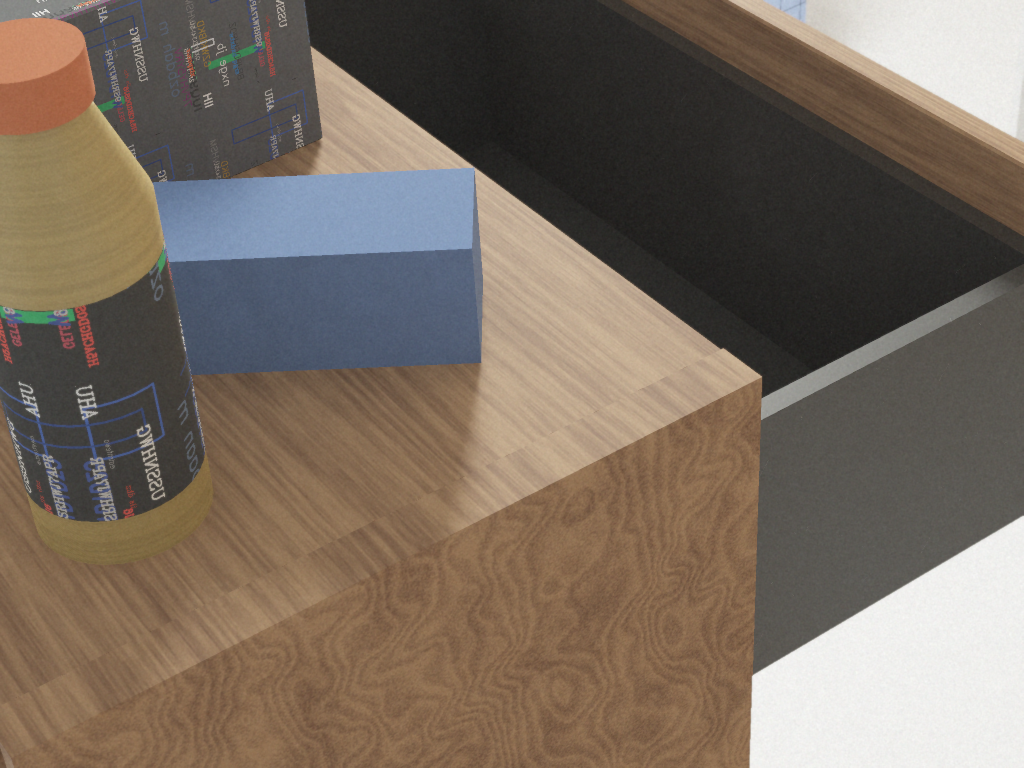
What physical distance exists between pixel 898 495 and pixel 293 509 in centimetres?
24.7

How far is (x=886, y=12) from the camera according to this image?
3.669m

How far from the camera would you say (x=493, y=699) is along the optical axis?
21.76 inches

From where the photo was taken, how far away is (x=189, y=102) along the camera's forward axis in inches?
24.57

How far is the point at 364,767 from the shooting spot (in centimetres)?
53.4

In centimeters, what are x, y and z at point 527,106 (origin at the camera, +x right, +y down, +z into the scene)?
(0.7, -12.9, 91.5)

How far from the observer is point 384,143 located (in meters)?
0.661

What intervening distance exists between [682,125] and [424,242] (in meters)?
0.294

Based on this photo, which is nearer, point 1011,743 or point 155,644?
point 155,644

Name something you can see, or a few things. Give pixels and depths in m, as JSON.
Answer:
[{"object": "bottle", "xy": [89, 318], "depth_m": 0.459}]

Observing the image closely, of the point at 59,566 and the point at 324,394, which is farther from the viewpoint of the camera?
the point at 324,394

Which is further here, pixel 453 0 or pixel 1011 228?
pixel 453 0

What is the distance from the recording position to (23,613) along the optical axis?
49.4 cm

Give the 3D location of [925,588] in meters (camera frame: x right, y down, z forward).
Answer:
(0.522, 0.258, 2.486)

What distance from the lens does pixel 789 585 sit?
2.179ft

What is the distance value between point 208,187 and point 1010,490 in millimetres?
323

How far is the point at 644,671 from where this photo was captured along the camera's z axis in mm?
590

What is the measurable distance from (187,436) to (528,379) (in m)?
0.105
